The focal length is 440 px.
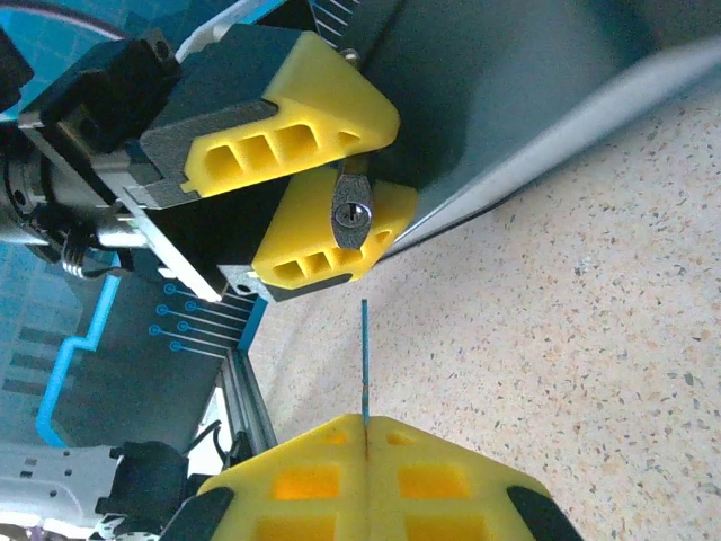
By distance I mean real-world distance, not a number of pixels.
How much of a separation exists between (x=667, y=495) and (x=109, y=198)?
8.93 inches

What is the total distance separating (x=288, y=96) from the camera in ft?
0.383

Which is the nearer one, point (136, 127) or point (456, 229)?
point (136, 127)

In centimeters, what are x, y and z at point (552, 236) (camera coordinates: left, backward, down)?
(-10.7, -24.7, -2.2)

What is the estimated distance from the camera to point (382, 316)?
37.4 cm

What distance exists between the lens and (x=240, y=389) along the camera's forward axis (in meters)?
0.634

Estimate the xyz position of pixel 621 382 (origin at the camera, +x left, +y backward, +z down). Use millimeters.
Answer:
(-113, -190, 47)

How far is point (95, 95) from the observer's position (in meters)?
0.134

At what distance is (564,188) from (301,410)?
328 mm

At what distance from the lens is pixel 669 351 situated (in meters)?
0.178

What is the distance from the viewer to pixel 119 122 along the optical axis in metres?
0.139

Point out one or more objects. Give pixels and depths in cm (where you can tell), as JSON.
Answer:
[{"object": "padlock", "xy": [352, 212], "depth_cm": 13.8}, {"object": "speckled tabletop", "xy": [586, 316], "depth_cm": 21.5}, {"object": "dark tin", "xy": [497, 90], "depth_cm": 12.5}, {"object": "key", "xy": [365, 361]}]

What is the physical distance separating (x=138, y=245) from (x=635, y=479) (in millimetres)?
217

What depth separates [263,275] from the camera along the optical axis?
0.165 m

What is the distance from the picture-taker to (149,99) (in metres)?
0.145

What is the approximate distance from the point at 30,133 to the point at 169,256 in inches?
2.13

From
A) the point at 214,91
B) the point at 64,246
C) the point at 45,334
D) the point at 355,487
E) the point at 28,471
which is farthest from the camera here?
the point at 45,334
